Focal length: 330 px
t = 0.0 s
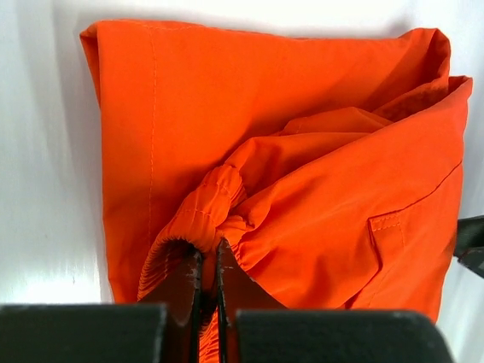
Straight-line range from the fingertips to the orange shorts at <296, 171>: 6.4 cm.
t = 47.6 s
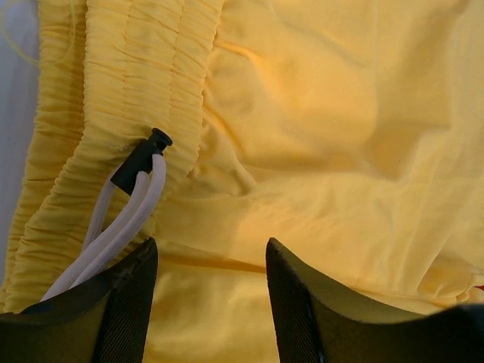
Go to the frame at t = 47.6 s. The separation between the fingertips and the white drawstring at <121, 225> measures 5.6 cm.
